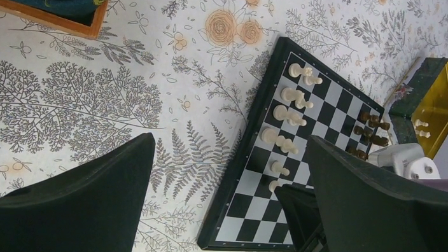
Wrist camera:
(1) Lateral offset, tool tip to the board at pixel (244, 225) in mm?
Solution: 14 right
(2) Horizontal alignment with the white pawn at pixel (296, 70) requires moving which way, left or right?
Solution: right
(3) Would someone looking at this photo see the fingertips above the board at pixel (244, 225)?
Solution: yes
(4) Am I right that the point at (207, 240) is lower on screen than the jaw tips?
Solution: yes
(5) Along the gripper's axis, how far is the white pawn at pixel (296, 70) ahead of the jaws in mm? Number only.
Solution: 177
